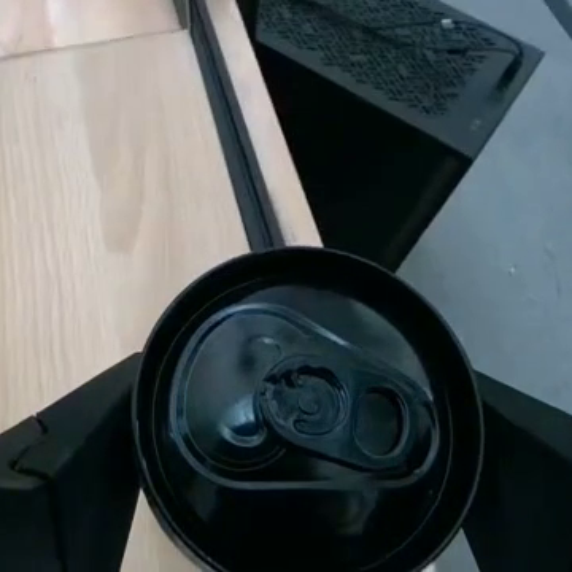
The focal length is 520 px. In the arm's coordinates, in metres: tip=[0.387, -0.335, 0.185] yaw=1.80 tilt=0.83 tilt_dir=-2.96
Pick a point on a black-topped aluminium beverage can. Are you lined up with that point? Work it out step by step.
Black-topped aluminium beverage can: pixel (307, 396)
Spot straight below the gripper: (290, 375)
Gap right in the picture ≈ -0.003 m
Gap up in the picture ≈ -0.014 m
Picture right, in the arm's axes = (cos(yaw), sin(yaw)) = (cos(1.80), sin(1.80)) = (-0.227, 0.974)
Picture up, in the arm's axes = (-sin(yaw), cos(yaw)) = (-0.974, -0.227)
Move = gap right · picture right + gap up · picture up = -0.003 · (-0.227, 0.974) + (-0.014) · (-0.974, -0.227) = (0.014, 0.000) m
New position = tip + move = (0.387, -0.335) + (0.014, 0.000) = (0.401, -0.335) m
Distance to move = √(0.014² + 0.000²) = 0.014 m
Lined up (within 0.02 m)? 0.014 < 0.02, so yes
